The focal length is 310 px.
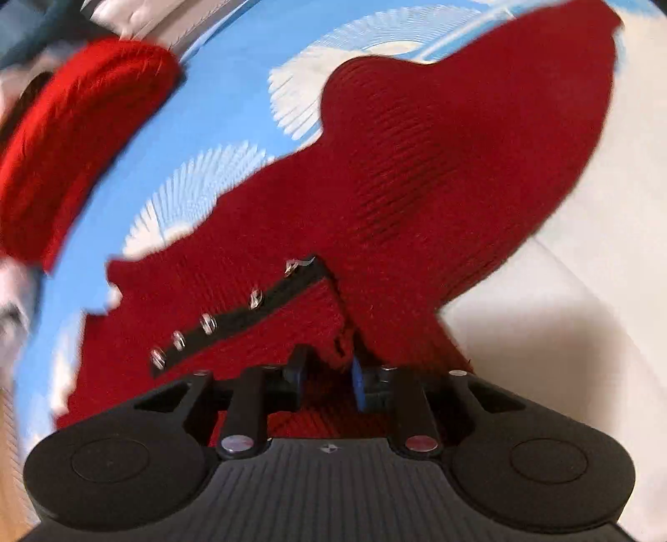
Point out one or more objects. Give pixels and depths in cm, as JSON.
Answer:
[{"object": "red knit sweater", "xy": [417, 175], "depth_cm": 15.6}]

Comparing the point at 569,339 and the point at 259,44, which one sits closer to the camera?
the point at 569,339

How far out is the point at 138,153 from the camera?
1.433ft

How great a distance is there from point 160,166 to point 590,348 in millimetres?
483

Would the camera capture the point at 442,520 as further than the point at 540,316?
No

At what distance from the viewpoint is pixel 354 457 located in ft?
0.175

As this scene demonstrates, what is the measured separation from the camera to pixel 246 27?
1.425ft

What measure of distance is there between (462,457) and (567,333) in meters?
0.114

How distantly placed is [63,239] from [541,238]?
82.7 centimetres

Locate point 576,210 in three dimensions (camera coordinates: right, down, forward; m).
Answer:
(0.138, -0.038, 0.130)

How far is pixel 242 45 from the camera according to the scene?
0.399 meters

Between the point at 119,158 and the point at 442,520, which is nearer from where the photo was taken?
the point at 442,520

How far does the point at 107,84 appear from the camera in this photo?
388 mm

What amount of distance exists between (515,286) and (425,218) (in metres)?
0.060

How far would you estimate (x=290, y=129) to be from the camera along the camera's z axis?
254mm

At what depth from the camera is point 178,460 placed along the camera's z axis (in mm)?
48

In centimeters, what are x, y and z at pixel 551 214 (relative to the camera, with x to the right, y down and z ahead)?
(12.1, -3.4, 13.5)
